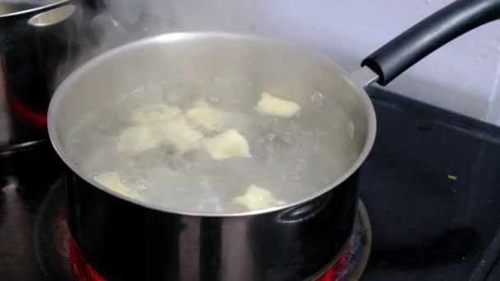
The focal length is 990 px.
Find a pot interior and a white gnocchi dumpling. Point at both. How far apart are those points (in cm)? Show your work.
Pot interior: at (231, 92), depth ≈ 69.2 cm
White gnocchi dumpling: at (257, 199), depth ≈ 58.8 cm
Gap in the image plane ≈ 7.1 cm
Depth gap = 69.2 - 58.8 = 10.4 cm
Distance = √(gap in the image plane² + depth gap²) = √(7.1² + 10.4²) = 12.6 cm
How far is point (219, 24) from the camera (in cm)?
81.0
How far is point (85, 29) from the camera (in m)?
0.69
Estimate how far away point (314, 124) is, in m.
0.67
